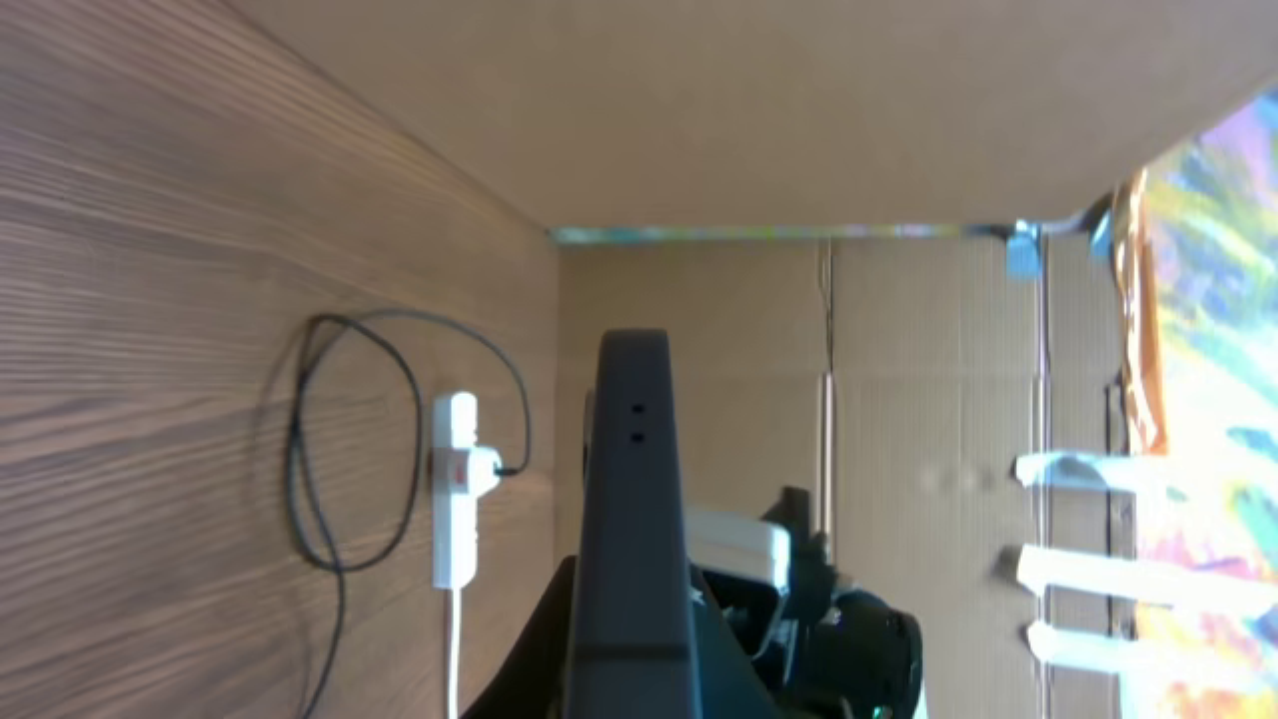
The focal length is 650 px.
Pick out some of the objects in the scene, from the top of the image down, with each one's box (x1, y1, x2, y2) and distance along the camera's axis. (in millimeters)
- colorful tapestry: [1126, 92, 1278, 719], 902 mm
- white power plug: [431, 391, 501, 589], 661 mm

